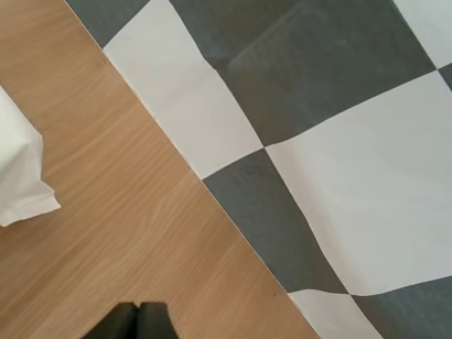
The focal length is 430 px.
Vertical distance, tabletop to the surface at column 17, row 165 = 0.058 m.
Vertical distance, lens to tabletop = 0.293 m.
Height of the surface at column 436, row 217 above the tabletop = 0.185 m.
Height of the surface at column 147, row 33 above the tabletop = 0.049 m.
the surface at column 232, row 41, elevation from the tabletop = 0.119 m.
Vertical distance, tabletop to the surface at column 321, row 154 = 0.135 m.
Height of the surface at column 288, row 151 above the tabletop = 0.108 m.
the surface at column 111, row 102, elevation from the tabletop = 0.000 m.
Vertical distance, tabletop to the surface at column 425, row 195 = 0.187 m.
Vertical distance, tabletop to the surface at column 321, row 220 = 0.099 m.
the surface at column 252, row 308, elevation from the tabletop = 0.000 m.
